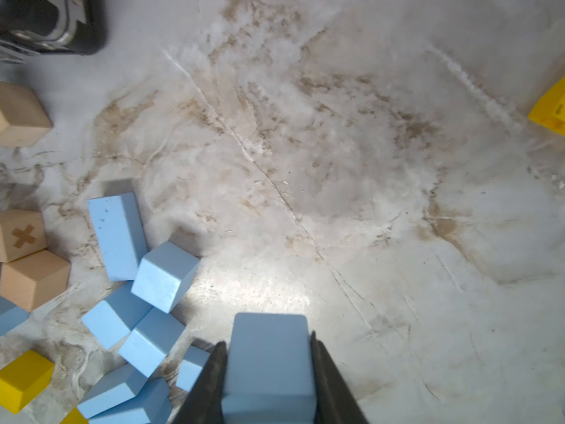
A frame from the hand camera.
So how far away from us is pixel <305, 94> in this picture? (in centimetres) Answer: 15.6 centimetres.
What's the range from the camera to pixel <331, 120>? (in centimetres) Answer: 15.7 centimetres.
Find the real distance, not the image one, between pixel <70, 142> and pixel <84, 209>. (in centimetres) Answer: 4.9 centimetres.
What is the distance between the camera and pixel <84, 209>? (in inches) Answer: 7.5 inches.
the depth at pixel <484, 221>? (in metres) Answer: 0.161 metres.
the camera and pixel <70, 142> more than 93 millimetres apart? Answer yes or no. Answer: Yes.
